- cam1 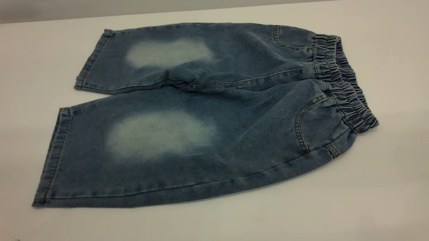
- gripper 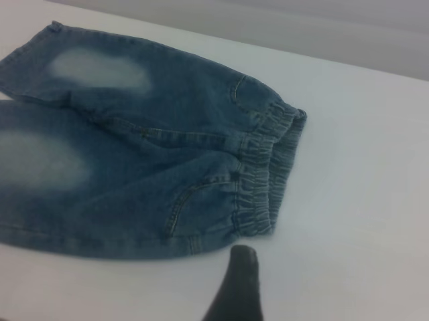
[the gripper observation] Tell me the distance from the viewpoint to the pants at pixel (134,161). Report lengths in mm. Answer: The estimated depth of the pants at pixel (134,161) from the camera is 539 mm.
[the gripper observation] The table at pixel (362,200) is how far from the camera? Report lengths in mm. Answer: Along the camera's viewing axis, the table at pixel (362,200) is 524 mm out.
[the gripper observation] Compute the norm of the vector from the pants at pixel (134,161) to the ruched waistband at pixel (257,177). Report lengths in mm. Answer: Measured point to point, the pants at pixel (134,161) and the ruched waistband at pixel (257,177) are 164 mm apart.
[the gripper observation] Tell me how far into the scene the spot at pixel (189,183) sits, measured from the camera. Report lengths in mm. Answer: From where the picture was taken, the spot at pixel (189,183) is about 503 mm away.
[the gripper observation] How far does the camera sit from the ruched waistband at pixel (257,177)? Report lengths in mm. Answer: Looking through the camera, the ruched waistband at pixel (257,177) is about 510 mm away.
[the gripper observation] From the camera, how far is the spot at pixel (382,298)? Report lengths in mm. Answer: The distance between the lens and the spot at pixel (382,298) is 440 mm.
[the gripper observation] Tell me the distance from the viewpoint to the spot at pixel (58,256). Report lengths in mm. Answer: The camera sees the spot at pixel (58,256) at a depth of 459 mm.
